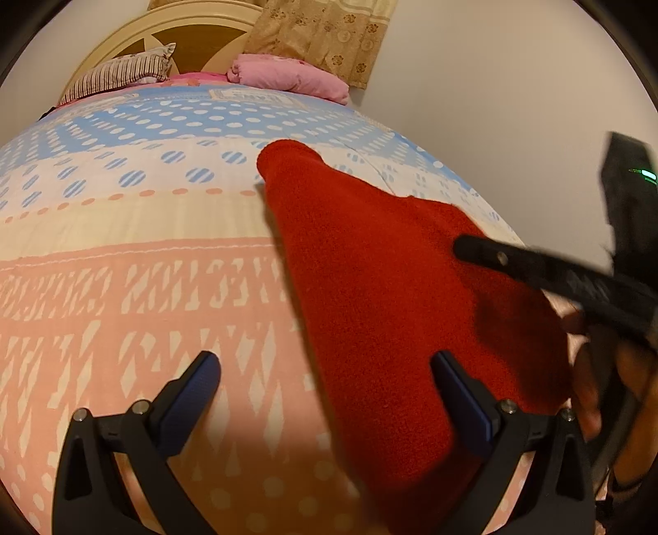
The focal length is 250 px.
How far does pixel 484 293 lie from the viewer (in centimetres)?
15.2

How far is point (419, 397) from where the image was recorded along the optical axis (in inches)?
3.45

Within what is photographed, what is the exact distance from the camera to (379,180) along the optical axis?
32.8 cm

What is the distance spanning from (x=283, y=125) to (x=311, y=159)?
11.70 inches

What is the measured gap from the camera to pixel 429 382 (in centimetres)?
9.4

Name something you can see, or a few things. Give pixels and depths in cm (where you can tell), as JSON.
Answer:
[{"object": "pink folded blanket", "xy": [288, 78], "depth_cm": 81.8}, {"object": "striped pillow", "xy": [119, 76]}, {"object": "patterned bedspread", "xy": [123, 255], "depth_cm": 13.1}, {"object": "red fleece garment", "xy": [383, 288], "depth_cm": 11.8}]

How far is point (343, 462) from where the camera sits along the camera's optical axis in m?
0.094

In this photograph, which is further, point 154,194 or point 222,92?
point 222,92

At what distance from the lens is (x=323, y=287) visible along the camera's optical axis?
12.3cm

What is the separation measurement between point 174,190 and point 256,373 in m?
0.178

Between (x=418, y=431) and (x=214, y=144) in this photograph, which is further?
(x=214, y=144)

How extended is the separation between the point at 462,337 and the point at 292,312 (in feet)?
0.331

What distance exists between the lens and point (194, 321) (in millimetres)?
122

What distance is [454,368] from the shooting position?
0.089 meters

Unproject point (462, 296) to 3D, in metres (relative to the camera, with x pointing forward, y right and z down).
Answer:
(0.148, 0.094, 0.010)

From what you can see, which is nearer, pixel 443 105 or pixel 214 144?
pixel 214 144

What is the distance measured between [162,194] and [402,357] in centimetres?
22.2

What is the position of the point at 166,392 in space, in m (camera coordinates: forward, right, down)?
(0.072, -0.056, 0.040)
